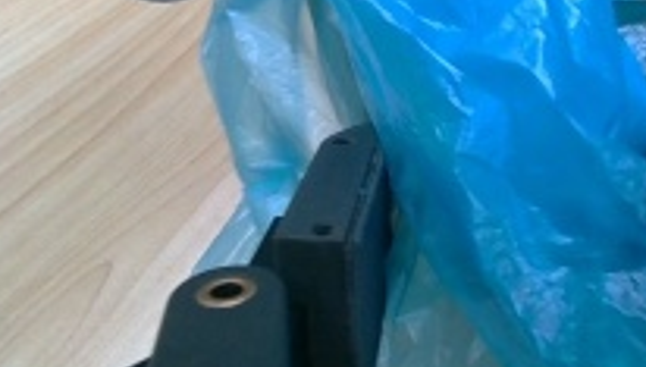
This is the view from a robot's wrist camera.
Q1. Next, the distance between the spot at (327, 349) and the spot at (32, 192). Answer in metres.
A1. Roughly 0.269 m.

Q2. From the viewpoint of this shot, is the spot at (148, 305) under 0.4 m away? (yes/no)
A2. yes

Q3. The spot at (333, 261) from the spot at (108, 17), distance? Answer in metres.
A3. Roughly 0.335 m.

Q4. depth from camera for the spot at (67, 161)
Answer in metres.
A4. Estimated at 0.326 m.

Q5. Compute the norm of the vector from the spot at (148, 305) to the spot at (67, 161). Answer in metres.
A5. approx 0.080 m

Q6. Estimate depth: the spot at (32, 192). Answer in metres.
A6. I'd estimate 0.317 m.

